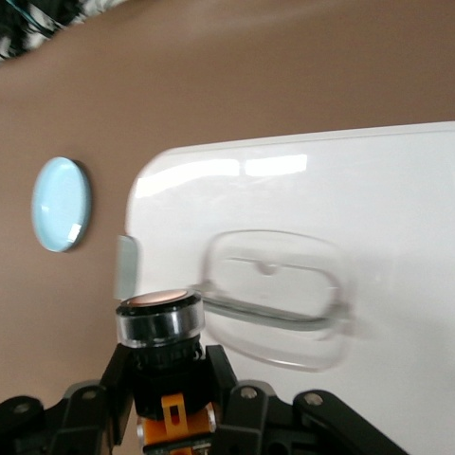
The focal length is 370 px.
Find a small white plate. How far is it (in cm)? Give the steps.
Pixel: (62, 203)
Edge pixels: (55, 251), (67, 159)
Size in pixels = √((67 − 55)² + (251 − 159)²) = 93 px
Physical size ≈ 18.4 cm
Depth = focal length × physical size / size in pixels = 370 × 18.4 / 93 = 73.2 cm
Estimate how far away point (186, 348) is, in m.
0.137
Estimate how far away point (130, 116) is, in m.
0.621
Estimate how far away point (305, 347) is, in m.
0.255
